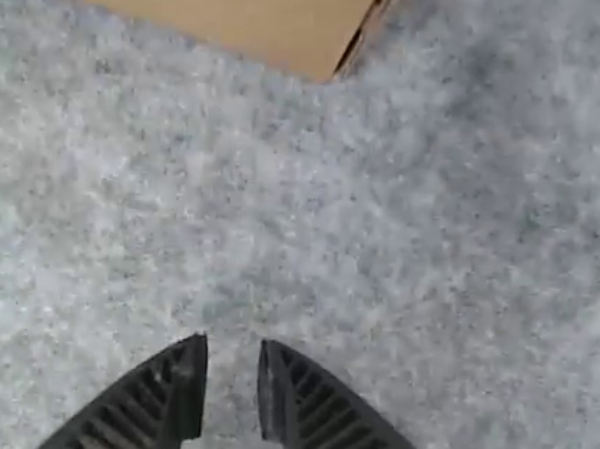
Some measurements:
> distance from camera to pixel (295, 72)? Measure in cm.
17.7 centimeters
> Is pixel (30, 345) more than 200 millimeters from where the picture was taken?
no
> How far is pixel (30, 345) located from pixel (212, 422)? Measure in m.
0.051 meters
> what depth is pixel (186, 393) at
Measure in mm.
118 millimeters
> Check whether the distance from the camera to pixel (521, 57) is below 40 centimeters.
yes
